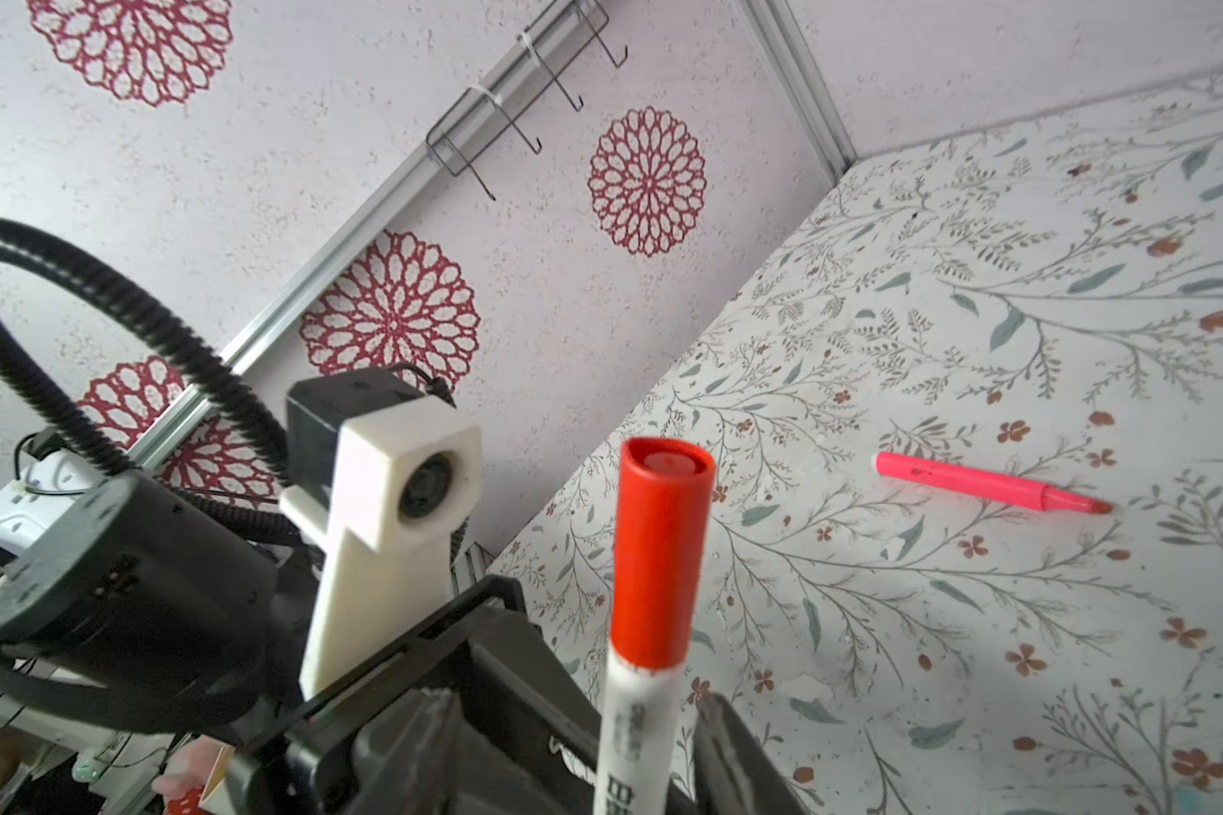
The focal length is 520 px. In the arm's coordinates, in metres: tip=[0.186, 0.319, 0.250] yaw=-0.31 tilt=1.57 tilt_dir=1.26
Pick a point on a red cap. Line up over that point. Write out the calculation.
Red cap: at (667, 474)
Going straight down, the gripper lands at: (631, 770)
Offset right in the image ~ 0.041 m
Offset up in the image ~ 0.011 m
Image right, in the arm's axes = (cos(yaw), sin(yaw)) = (cos(-0.31), sin(-0.31)) = (0.952, -0.305)
Image up, in the arm's axes = (-sin(yaw), cos(yaw)) = (0.305, 0.952)
Move = offset right * image right + offset up * image up = 0.041 * (0.952, -0.305) + 0.011 * (0.305, 0.952) = (0.042, -0.002) m
Goal = tip + move = (0.186, 0.319) + (0.042, -0.002) = (0.228, 0.317) m
Length of the move = sqrt(0.042**2 + (-0.002)**2) = 0.042 m
Lined up before the move (within 0.02 m)? 0.042 >= 0.02, so no
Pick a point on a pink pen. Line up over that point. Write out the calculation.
Pink pen: at (999, 487)
Going straight down, the gripper lands at: (631, 770)
Offset right in the image ~ 0.134 m
Offset up in the image ~ 0.182 m
Image right, in the arm's axes = (cos(yaw), sin(yaw)) = (cos(-0.31), sin(-0.31)) = (0.952, -0.305)
Image up, in the arm's axes = (-sin(yaw), cos(yaw)) = (0.305, 0.952)
Move = offset right * image right + offset up * image up = 0.134 * (0.952, -0.305) + 0.182 * (0.305, 0.952) = (0.183, 0.132) m
Goal = tip + move = (0.186, 0.319) + (0.183, 0.132) = (0.369, 0.451) m
Length of the move = sqrt(0.183**2 + 0.132**2) = 0.226 m
Lined up before the move (within 0.02 m)? 0.226 >= 0.02, so no
